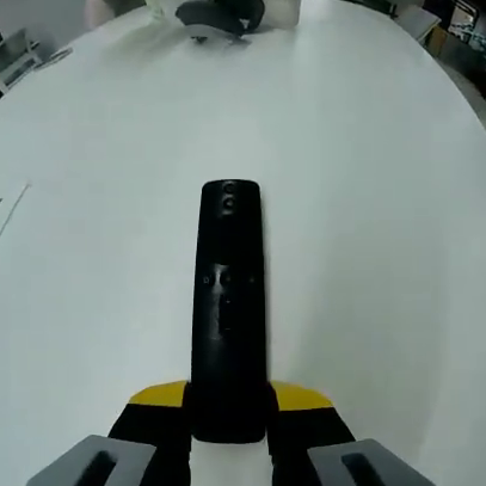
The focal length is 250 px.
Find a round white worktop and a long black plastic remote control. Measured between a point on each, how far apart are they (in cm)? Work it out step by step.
Round white worktop: at (376, 189), depth ≈ 17.1 cm
Long black plastic remote control: at (229, 297), depth ≈ 12.0 cm
Gap across the image ≈ 13.5 cm
Depth gap = 17.1 - 12.0 = 5.1 cm
Straight-line distance = √(gap across the image² + depth gap²) = √(13.5² + 5.1²) = 14.4 cm
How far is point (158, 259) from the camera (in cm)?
15.7
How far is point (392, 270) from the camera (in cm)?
14.6
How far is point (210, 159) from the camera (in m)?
0.187
